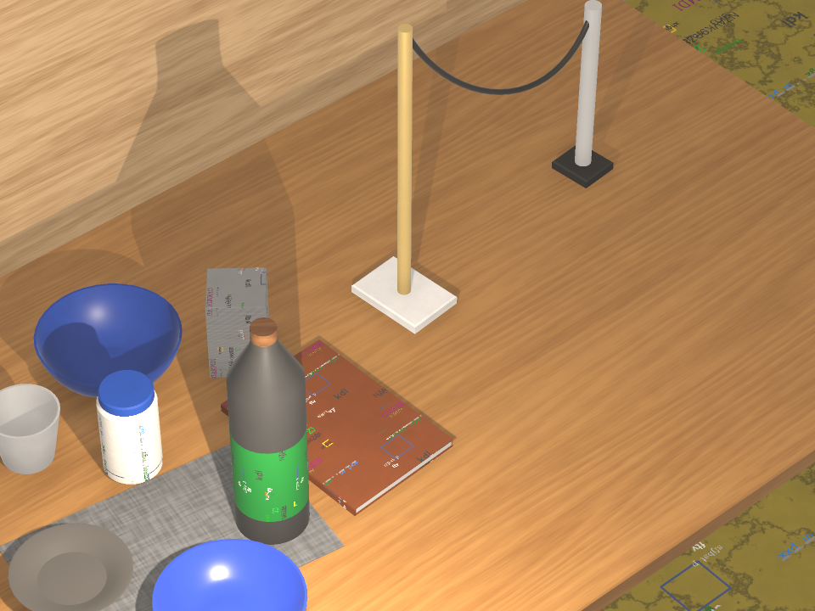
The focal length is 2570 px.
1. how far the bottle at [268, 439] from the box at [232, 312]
Approx. 0.29 m.
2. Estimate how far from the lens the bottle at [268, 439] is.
Approx. 2.88 m.
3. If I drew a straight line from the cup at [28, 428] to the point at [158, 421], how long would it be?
Approx. 0.19 m.
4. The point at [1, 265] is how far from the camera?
Approx. 3.47 m.
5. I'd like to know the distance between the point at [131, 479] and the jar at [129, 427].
Approx. 0.09 m.
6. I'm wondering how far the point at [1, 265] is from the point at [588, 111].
Approx. 0.82 m.
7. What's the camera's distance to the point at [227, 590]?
Approx. 2.94 m.
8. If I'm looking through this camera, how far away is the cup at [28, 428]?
Approx. 3.11 m.
